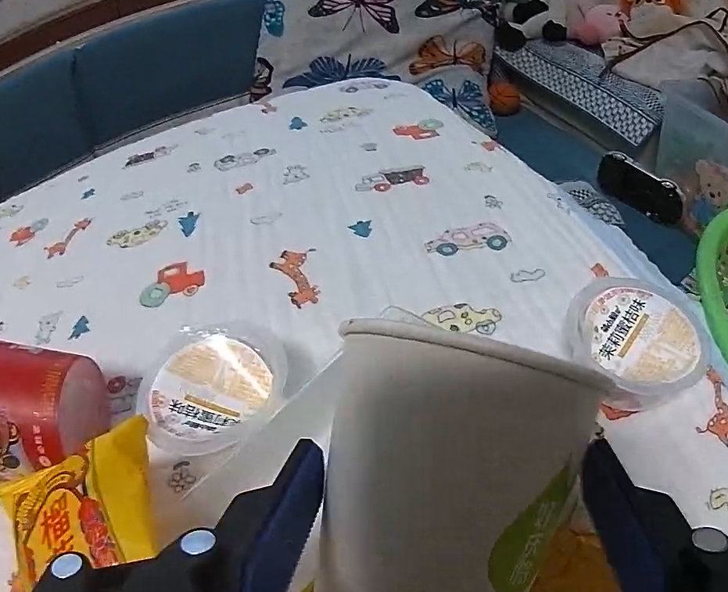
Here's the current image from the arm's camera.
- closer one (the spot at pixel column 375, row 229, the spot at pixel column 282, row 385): the spot at pixel column 282, row 385
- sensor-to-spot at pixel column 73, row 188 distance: 408 millimeters
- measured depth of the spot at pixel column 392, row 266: 283 millimeters
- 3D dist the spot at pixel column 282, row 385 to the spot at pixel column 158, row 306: 128 millimeters
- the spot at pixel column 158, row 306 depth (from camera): 277 millimeters
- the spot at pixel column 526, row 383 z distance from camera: 84 millimeters
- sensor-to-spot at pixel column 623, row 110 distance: 846 millimeters
